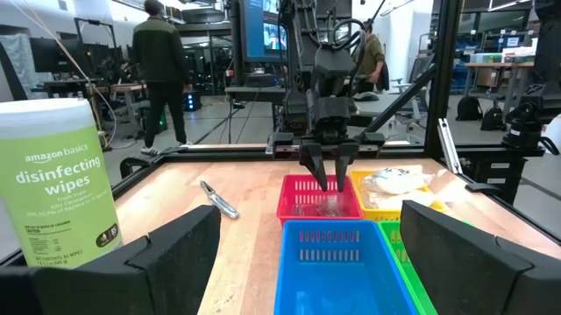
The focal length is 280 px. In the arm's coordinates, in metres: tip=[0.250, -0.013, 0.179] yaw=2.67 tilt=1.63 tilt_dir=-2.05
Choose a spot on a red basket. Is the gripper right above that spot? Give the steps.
Red basket: at (301, 192)
Spot straight below the gripper: below the picture
Offset right in the picture ≈ 0.018 m
Offset up in the picture ≈ 0.379 m
Picture right, in the arm's axes = (cos(yaw), sin(yaw)) = (cos(2.67), sin(2.67)) = (-0.891, 0.454)
Picture up, in the arm's axes = (-sin(yaw), cos(yaw)) = (-0.454, -0.891)
Move = offset right × picture right + offset up × picture up = 0.018 × (-0.891, 0.454) + 0.379 × (-0.454, -0.891) = (-0.188, -0.330) m
Goal = tip + move = (0.250, -0.013) + (-0.188, -0.330) = (0.062, -0.343) m
Distance to move = √((-0.188)² + (-0.330)²) = 0.380 m
Lined up (within 0.02 m)? 0.380 ≥ 0.02, so no
